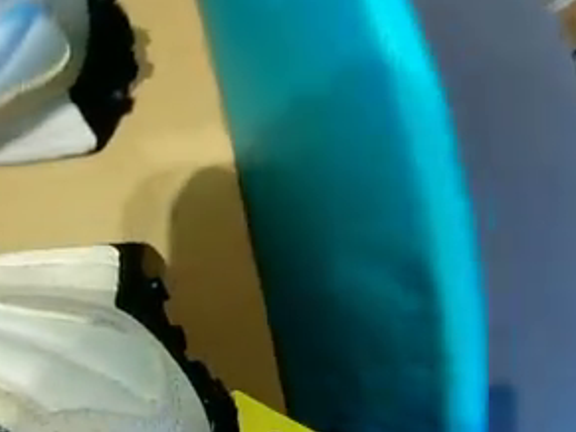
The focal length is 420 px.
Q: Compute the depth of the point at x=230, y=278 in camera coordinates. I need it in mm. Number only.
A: 188
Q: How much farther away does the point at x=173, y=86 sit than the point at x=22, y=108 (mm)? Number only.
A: 62
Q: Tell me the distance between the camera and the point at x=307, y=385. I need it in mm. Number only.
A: 155
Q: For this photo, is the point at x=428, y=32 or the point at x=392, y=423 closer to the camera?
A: point at x=392, y=423
